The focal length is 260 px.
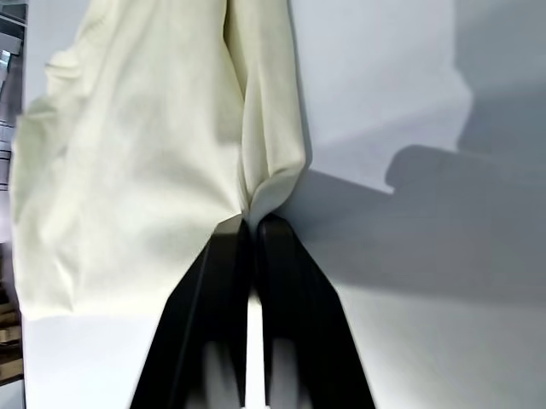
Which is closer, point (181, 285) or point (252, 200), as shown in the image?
point (181, 285)

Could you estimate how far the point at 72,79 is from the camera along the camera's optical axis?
23.7cm

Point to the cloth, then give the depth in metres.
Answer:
(257, 192), 0.089 metres

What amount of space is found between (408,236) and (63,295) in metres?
0.274

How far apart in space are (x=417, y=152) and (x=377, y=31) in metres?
0.040

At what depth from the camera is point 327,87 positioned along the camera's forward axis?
0.285ft

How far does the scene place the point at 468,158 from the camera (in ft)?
0.219

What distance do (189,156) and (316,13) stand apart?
2.87 inches

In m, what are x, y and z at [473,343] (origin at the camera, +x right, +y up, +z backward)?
(0.052, -0.033, -0.067)

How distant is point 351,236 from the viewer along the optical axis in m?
0.083

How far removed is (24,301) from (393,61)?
36.9 centimetres

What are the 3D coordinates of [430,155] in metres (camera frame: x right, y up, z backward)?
(0.044, 0.017, -0.071)

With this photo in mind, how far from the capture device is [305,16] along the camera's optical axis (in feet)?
0.300

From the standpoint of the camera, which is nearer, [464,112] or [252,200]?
[464,112]

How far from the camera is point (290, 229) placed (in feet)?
0.253

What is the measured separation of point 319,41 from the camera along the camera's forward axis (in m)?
0.089

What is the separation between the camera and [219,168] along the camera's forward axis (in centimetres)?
10.4
